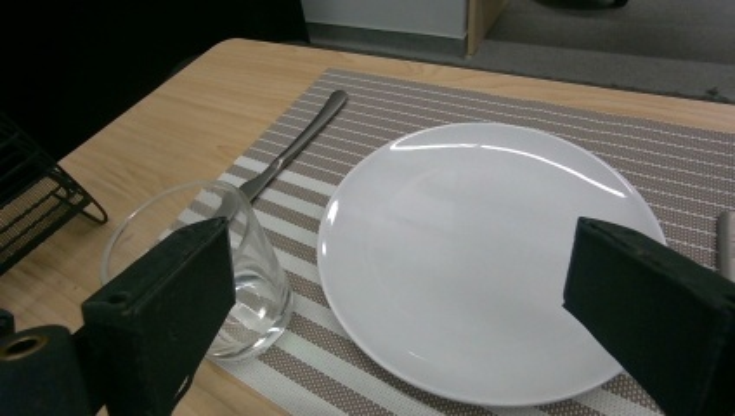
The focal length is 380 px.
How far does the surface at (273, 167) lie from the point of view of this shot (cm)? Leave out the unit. 31.7
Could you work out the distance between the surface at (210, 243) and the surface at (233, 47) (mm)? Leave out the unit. 484
